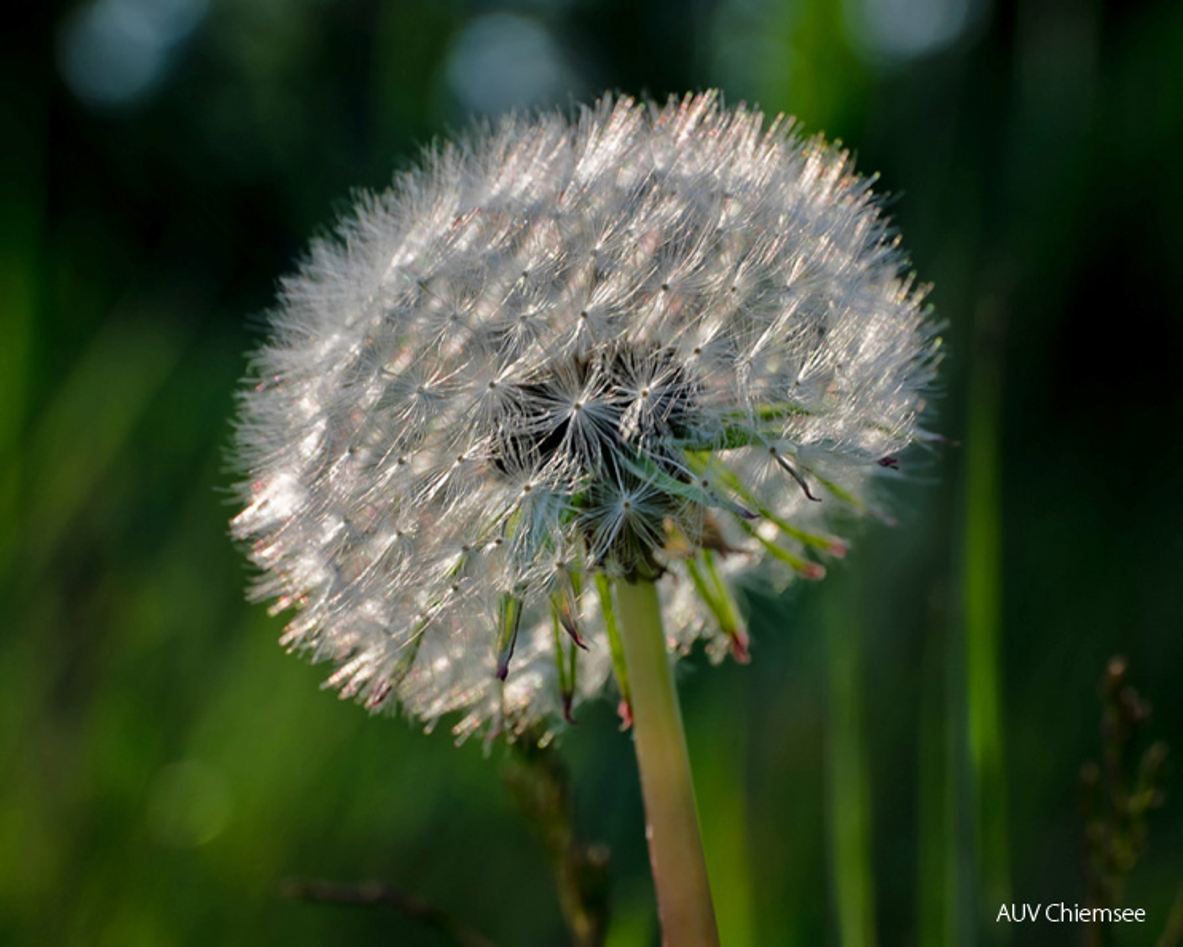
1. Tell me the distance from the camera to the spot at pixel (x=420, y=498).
It's 10.0cm away.
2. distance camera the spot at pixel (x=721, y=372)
About 9.9cm.
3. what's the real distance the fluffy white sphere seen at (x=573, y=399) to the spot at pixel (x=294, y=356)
Somewhere around 2.1cm.
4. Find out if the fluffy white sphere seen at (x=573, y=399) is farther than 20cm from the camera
Nope
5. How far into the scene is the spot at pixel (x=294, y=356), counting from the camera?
Depth: 10.9cm.
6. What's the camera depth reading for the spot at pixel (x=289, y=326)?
The camera is 11.0cm from the spot at pixel (x=289, y=326).
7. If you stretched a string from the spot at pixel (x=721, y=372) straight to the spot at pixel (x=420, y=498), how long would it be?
Just about 2.0cm.
